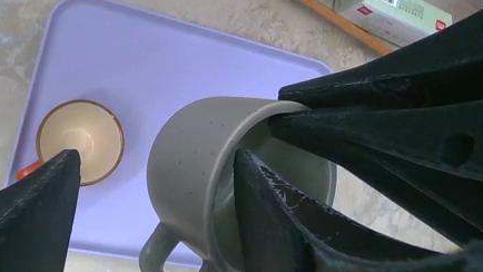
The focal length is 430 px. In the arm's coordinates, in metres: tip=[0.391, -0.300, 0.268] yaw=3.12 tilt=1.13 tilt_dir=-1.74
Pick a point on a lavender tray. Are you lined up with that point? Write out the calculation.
Lavender tray: at (138, 61)
Where the gripper would land if it went straight down: (143, 163)
Error right in the image ~ 0.045 m
Error up in the image ~ 0.116 m
Image right, in the arm's axes = (cos(yaw), sin(yaw)) = (cos(3.12), sin(3.12)) = (-1.000, 0.022)
Image up, in the arm's axes = (-sin(yaw), cos(yaw)) = (-0.022, -1.000)
Move = error right * image right + error up * image up = 0.045 * (-1.000, 0.022) + 0.116 * (-0.022, -1.000) = (-0.048, -0.115) m
New position = tip + move = (0.391, -0.300) + (-0.048, -0.115) = (0.343, -0.415) m
Length of the move = sqrt((-0.048)**2 + (-0.115)**2) = 0.125 m
Lined up (within 0.02 m)? 0.125 >= 0.02, so no
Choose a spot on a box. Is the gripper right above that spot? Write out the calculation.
Box: at (378, 8)
Where the gripper would land if it went straight down: (143, 163)
Error right in the image ~ 0.285 m
Error up in the image ~ 0.182 m
Image right, in the arm's axes = (cos(yaw), sin(yaw)) = (cos(3.12), sin(3.12)) = (-1.000, 0.022)
Image up, in the arm's axes = (-sin(yaw), cos(yaw)) = (-0.022, -1.000)
Move = error right * image right + error up * image up = 0.285 * (-1.000, 0.022) + 0.182 * (-0.022, -1.000) = (-0.289, -0.176) m
New position = tip + move = (0.391, -0.300) + (-0.289, -0.176) = (0.102, -0.476) m
Length of the move = sqrt((-0.289)**2 + (-0.176)**2) = 0.338 m
Lined up (within 0.02 m)? 0.338 >= 0.02, so no
